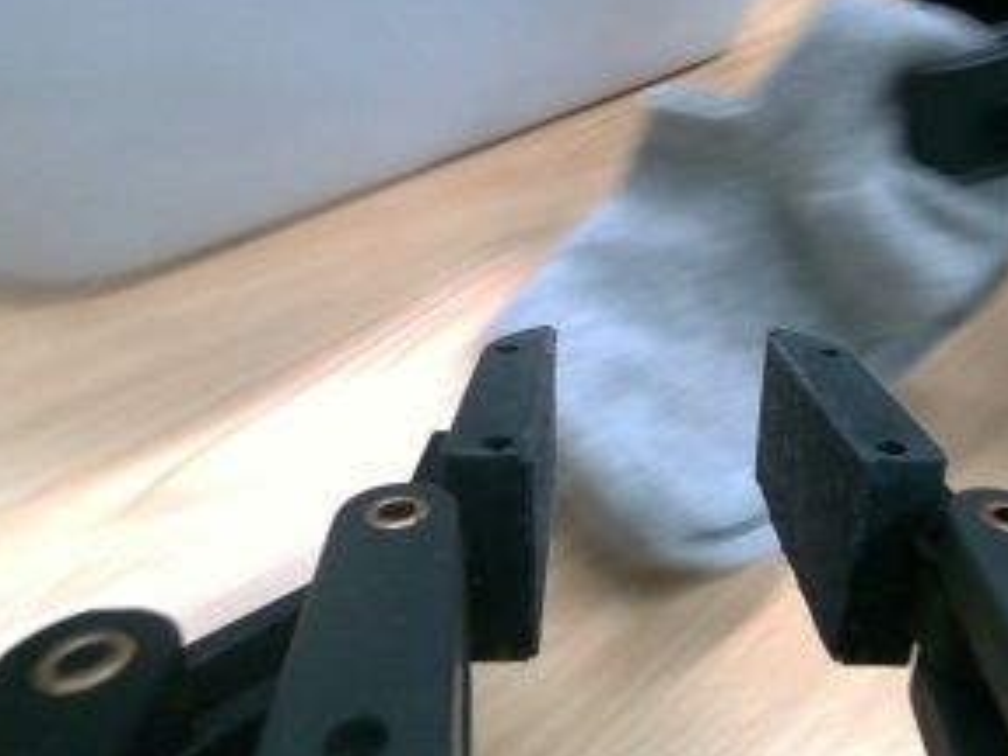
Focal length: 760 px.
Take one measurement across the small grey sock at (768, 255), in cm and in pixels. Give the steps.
Physical size: about 12.7 cm
Edge pixels: (563, 501), (963, 23)
Apparent size = sqrt((963 - 563)^2 + (501 - 23)^2) = 623 px
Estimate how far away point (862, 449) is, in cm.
7.3
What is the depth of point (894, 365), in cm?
17.6
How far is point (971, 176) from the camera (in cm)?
15.8
